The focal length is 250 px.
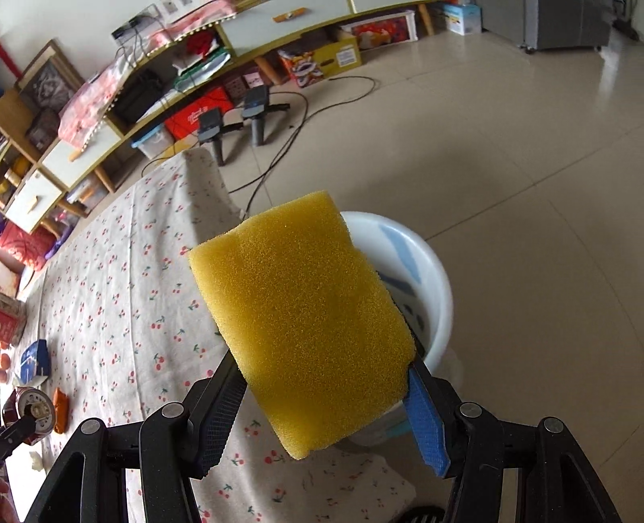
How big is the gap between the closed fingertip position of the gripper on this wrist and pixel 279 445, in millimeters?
137

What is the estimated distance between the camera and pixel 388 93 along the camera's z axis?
0.853 metres

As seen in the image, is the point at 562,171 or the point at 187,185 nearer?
the point at 187,185

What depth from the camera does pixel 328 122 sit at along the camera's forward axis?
2.768ft

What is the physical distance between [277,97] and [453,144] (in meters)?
0.712

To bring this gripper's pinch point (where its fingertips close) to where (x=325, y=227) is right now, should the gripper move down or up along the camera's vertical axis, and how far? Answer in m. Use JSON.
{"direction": "up", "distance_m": 0.051}

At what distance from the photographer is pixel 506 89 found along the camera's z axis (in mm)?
755

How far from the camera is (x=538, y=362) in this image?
42.0cm

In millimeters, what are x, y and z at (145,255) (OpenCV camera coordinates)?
(-224, -19, 319)

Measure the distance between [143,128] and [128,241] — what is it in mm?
970

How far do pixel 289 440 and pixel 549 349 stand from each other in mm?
570

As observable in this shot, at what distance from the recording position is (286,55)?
90.9 centimetres

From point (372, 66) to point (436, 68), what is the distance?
264 millimetres

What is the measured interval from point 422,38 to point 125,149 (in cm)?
155.8

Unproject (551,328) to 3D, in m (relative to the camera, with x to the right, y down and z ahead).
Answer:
(0.453, 0.116, 0.437)

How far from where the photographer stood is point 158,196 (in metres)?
0.368

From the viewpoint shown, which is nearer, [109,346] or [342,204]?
[109,346]

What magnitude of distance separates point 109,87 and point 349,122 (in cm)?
91.6

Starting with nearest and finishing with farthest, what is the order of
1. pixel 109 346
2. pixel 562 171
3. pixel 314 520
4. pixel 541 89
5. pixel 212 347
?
1. pixel 314 520
2. pixel 212 347
3. pixel 109 346
4. pixel 562 171
5. pixel 541 89

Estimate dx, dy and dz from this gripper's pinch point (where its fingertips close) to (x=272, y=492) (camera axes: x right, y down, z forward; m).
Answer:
(-0.040, 0.134, 0.045)

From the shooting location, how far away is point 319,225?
0.097 meters

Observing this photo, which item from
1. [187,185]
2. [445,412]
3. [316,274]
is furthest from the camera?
[187,185]

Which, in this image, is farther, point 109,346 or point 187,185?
point 187,185

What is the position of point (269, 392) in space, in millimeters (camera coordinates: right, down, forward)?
(-17, 39, 86)

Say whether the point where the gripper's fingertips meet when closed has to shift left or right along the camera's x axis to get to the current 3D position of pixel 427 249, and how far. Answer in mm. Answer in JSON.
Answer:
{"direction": "right", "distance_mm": 88}

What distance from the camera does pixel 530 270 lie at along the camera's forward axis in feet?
1.632

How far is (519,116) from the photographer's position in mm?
686
